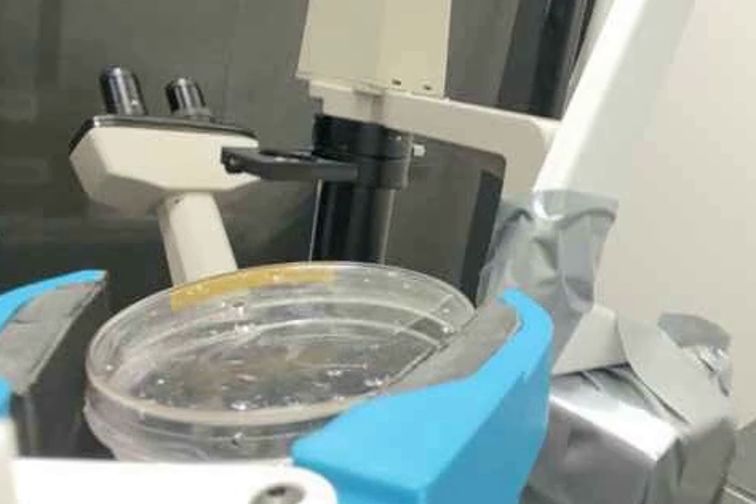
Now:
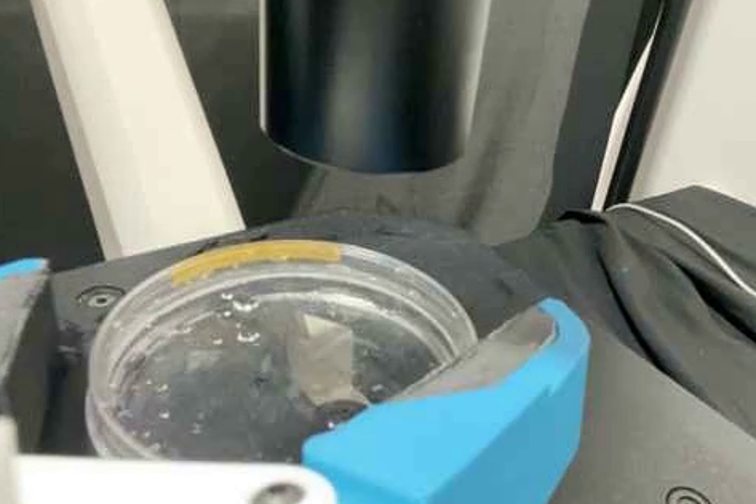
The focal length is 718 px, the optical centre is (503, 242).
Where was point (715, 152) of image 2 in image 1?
hidden
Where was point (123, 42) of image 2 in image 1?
[213, 260]
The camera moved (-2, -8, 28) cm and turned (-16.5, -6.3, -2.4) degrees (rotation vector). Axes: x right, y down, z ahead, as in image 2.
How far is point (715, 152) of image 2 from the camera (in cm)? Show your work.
Same point in image 1: hidden, so can't triangulate
Estimated depth ≈ 80.2 cm
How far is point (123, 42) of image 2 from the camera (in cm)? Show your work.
Same point in image 1: (213, 260)
Lens distortion: small
Without the rotation = (213, 260) rotated by (16.5, 6.3, 2.4) degrees = (297, 41)
Parallax in x = 297 - 123 = 174 px
Pixels from centre = 297 - 503 = -206 px
Depth = (focal length · move right - pixels from centre · move ahead) / parallax = (718 · (-2) - (-206) · 28) / 174 = (-1436 - (-5768)) / 174 = 4332 / 174 = 24.9 cm
